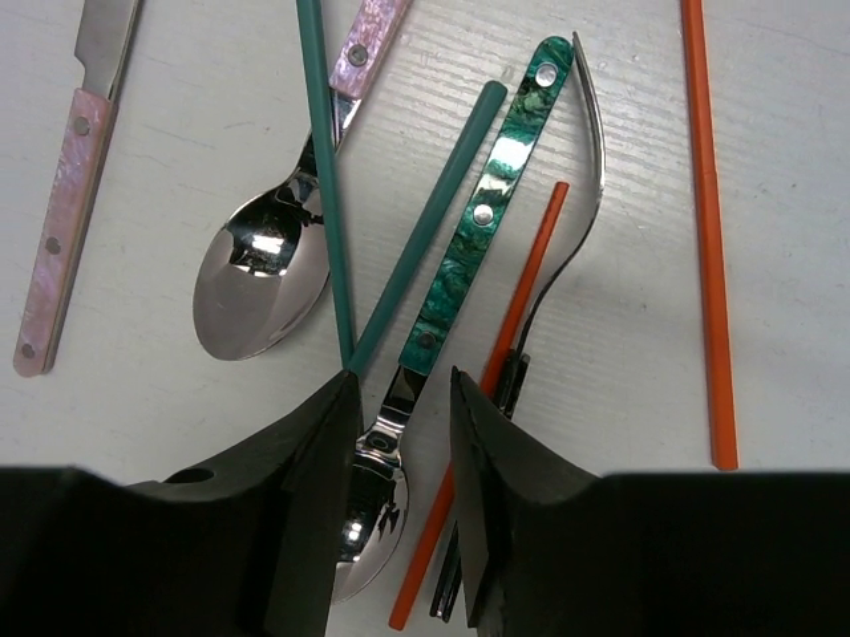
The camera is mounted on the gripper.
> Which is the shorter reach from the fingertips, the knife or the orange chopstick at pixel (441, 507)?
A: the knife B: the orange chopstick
B
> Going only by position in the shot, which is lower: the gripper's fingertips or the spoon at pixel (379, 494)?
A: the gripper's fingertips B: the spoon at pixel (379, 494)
B
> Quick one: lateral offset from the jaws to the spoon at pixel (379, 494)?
left 1.0 centimeters
